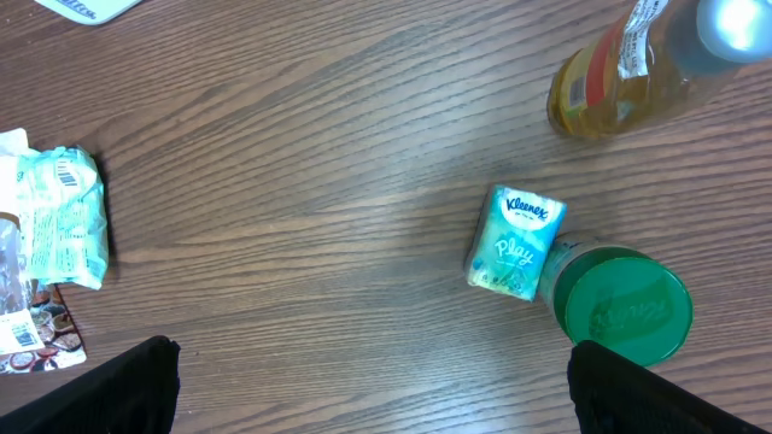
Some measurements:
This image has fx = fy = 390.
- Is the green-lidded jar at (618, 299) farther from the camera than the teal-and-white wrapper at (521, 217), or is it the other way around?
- The teal-and-white wrapper
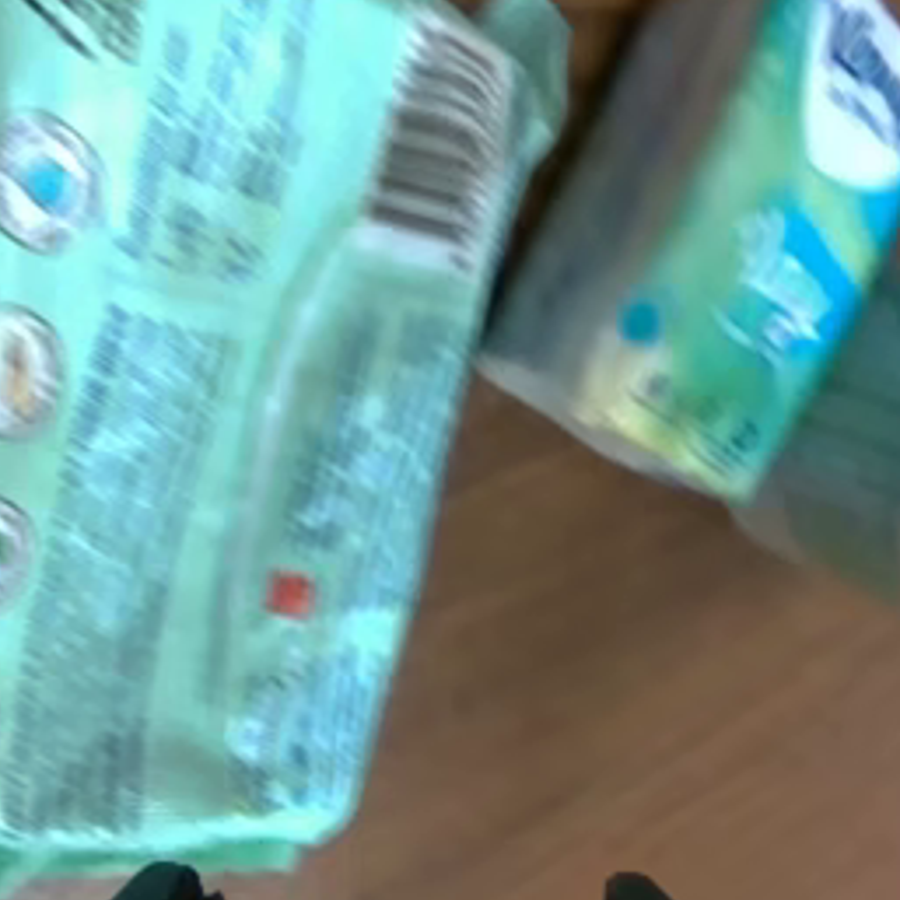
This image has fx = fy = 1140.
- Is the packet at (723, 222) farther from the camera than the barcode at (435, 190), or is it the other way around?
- The packet
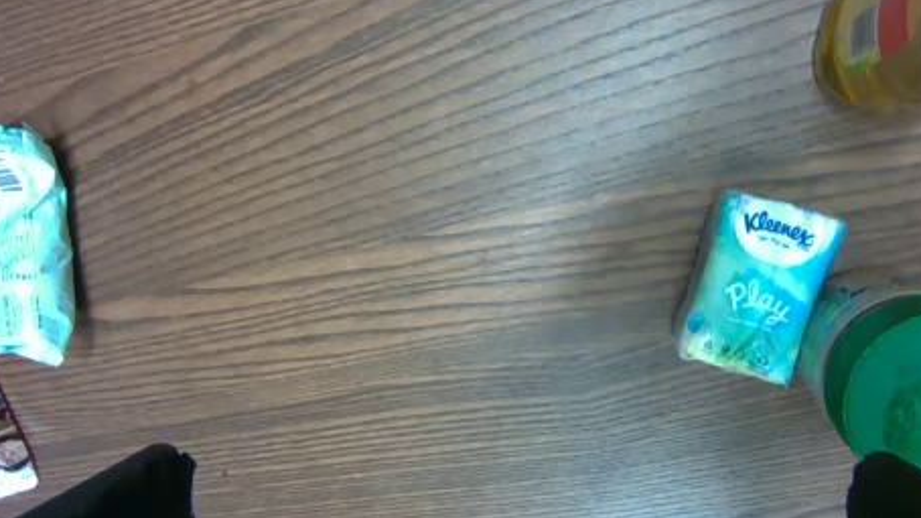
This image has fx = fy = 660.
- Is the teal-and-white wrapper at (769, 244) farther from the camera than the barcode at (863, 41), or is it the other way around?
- The teal-and-white wrapper
